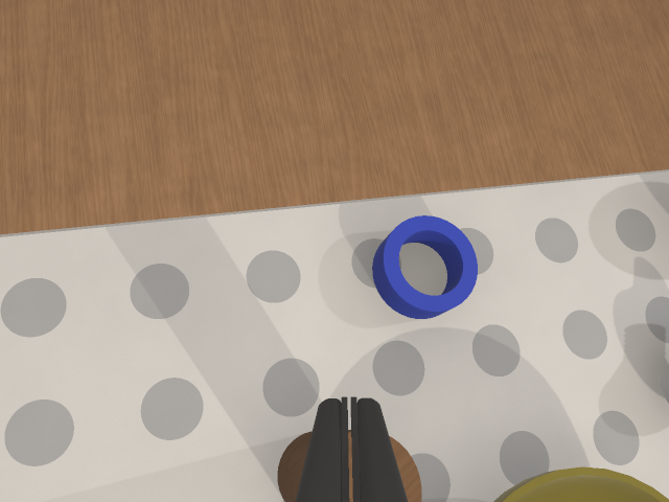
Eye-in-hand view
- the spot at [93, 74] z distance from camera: 1.1m
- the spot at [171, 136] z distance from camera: 1.1m
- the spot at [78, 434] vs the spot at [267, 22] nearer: The spot at [78, 434]
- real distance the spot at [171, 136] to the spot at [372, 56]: 0.5m
